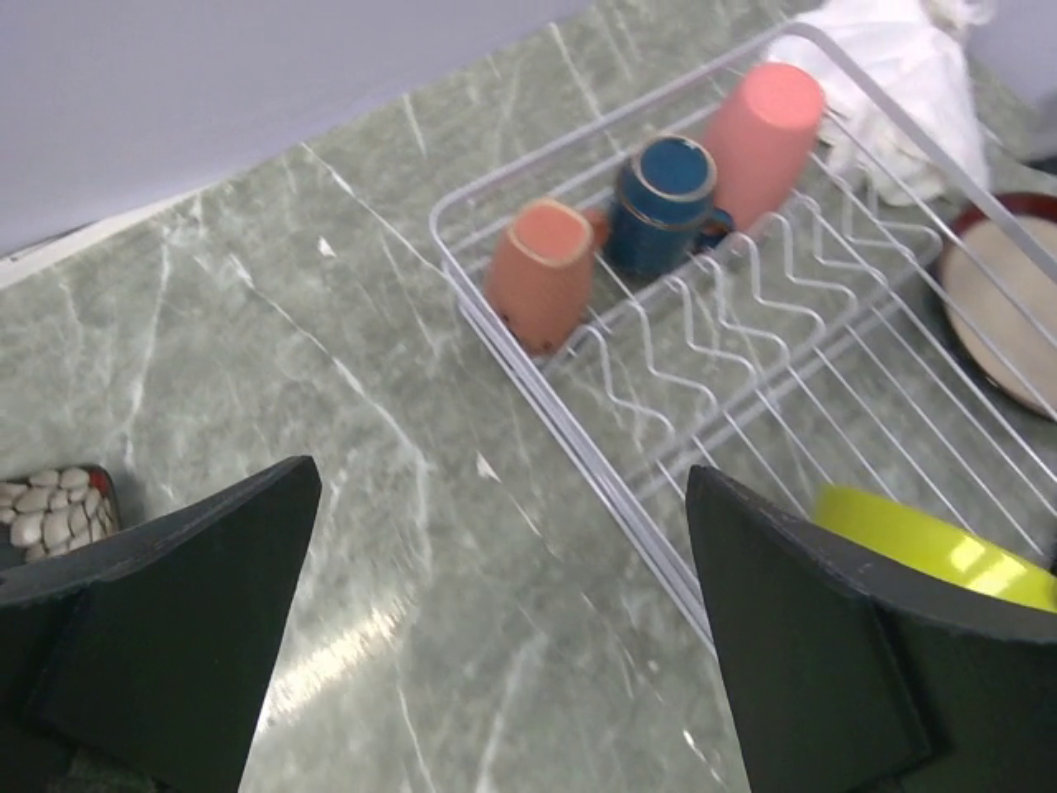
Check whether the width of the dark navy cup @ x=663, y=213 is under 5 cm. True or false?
False.
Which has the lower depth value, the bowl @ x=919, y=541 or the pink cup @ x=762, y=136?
The bowl is closest.
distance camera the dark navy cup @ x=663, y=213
The depth is 38.9 cm.
